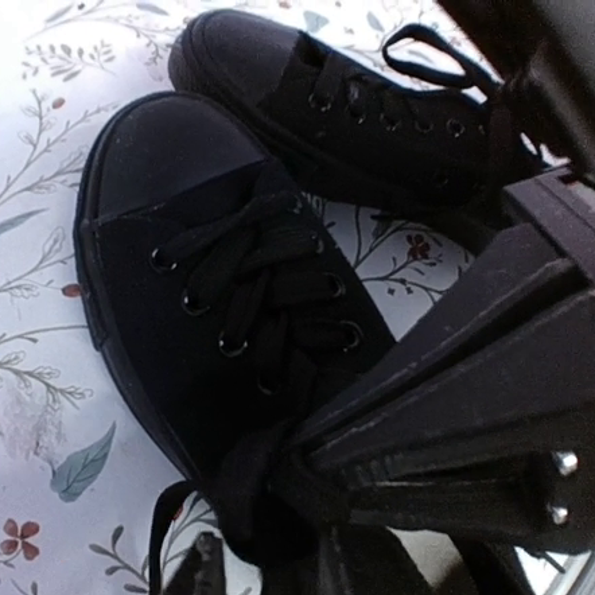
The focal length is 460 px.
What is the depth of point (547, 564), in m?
0.182
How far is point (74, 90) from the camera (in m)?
0.191
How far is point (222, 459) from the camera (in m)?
0.125
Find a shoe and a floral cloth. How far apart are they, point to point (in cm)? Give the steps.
Shoe: pixel (232, 317), depth ~ 13.0 cm
Floral cloth: pixel (4, 478), depth ~ 12.9 cm
Difference in the image plane ~ 9.5 cm
Depth difference = 13.0 - 12.9 = 0.1 cm
Straight-line distance = sqrt(difference in the image plane**2 + depth difference**2) = sqrt(9.5**2 + 0.1**2) = 9.5 cm
